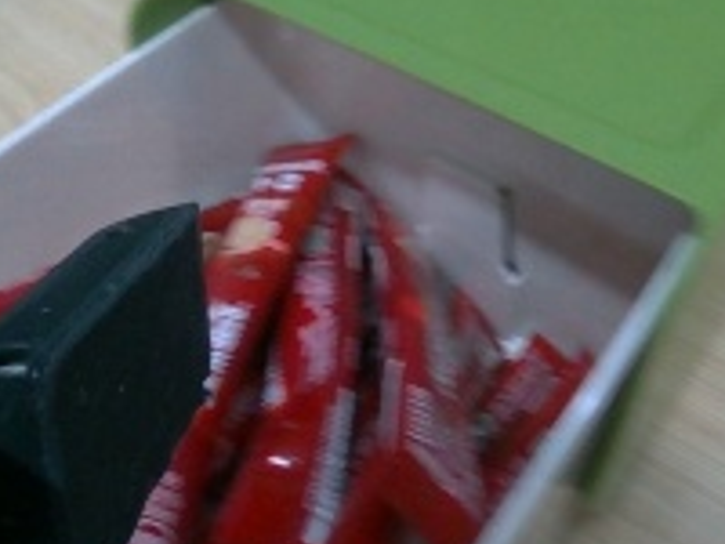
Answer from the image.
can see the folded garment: NO.
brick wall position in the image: Brick wall not found.
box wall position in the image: (9, 208)
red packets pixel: (338, 397)
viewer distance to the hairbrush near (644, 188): Hairbrush not found.
